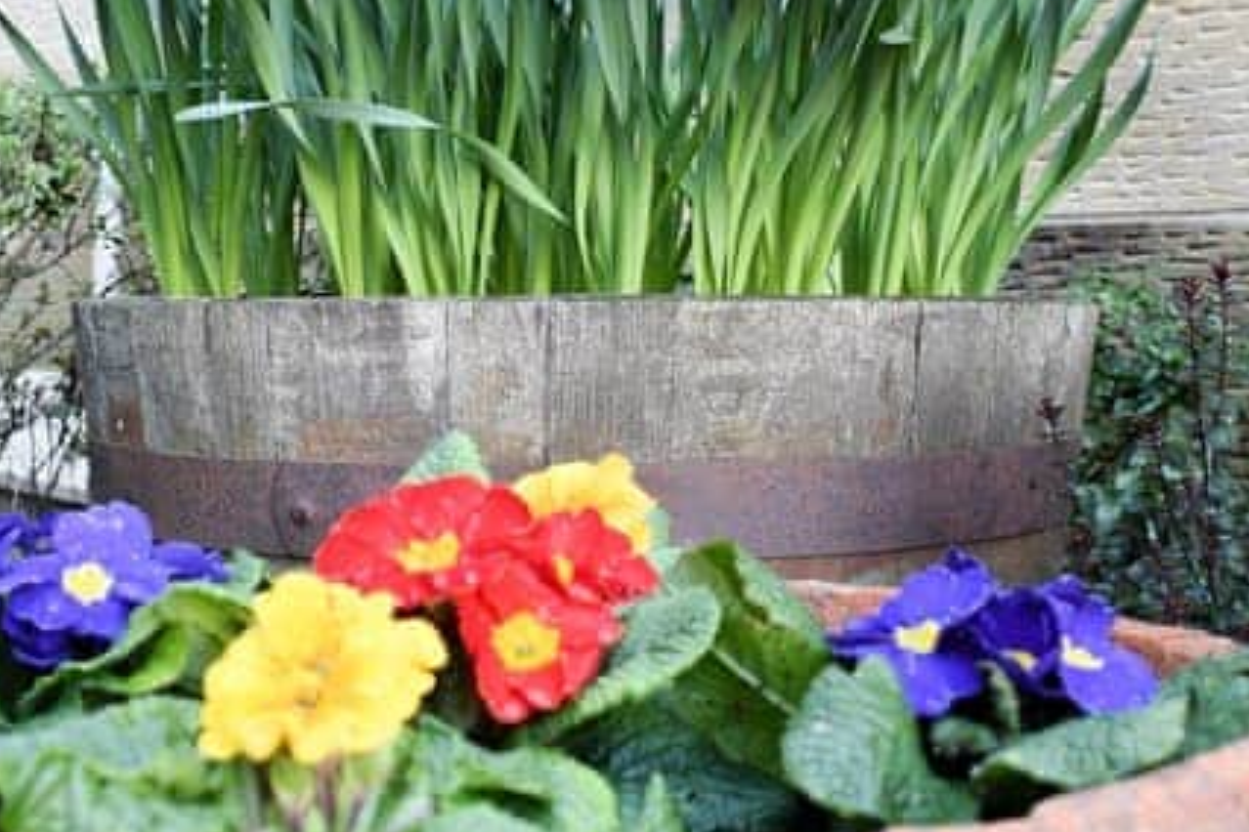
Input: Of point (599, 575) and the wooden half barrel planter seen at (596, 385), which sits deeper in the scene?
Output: The wooden half barrel planter seen at (596, 385)
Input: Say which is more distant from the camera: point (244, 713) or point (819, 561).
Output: Point (819, 561)
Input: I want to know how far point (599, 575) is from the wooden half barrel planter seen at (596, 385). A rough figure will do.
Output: 0.3 m
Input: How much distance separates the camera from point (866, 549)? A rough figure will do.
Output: 1.5 m
